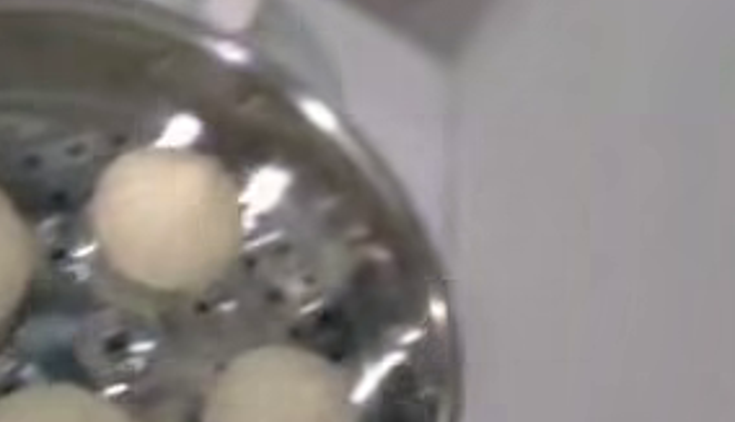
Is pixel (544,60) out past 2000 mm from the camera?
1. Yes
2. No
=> 2. No
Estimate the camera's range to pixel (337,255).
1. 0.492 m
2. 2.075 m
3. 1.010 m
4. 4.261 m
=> 1. 0.492 m
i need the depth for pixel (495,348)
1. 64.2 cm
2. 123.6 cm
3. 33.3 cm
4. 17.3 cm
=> 1. 64.2 cm
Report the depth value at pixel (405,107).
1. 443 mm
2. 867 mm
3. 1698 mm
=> 2. 867 mm
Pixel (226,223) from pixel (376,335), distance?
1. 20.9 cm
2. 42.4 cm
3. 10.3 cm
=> 3. 10.3 cm
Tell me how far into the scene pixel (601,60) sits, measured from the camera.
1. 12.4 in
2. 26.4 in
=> 2. 26.4 in
